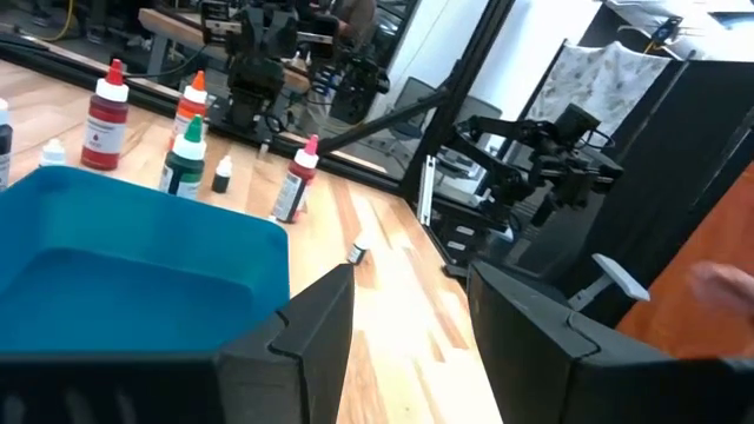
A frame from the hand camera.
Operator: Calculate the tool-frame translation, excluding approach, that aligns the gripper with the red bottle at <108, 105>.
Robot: left 29.8 centimetres and up 2.8 centimetres
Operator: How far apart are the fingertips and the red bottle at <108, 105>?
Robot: 43.7 centimetres
